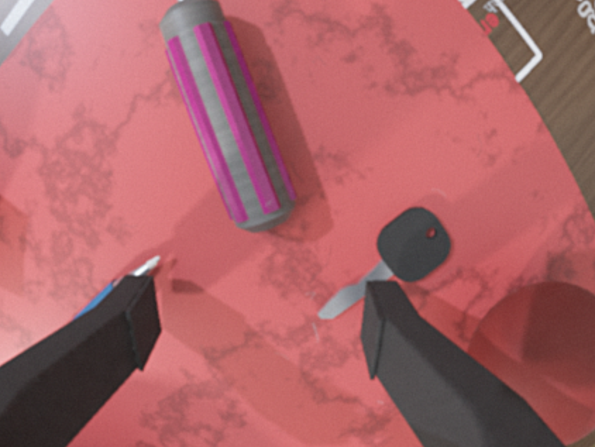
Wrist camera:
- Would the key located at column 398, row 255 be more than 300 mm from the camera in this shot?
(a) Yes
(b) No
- (b) No
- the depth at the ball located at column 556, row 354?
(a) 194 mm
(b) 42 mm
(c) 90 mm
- (c) 90 mm
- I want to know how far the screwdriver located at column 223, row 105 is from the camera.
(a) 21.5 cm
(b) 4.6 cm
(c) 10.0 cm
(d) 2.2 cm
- (c) 10.0 cm
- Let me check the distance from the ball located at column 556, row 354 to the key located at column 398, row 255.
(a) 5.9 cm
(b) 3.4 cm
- (a) 5.9 cm
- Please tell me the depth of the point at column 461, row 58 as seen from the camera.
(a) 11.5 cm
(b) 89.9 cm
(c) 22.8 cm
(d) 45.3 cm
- (a) 11.5 cm
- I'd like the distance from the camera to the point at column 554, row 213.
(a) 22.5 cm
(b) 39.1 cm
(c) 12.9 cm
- (c) 12.9 cm
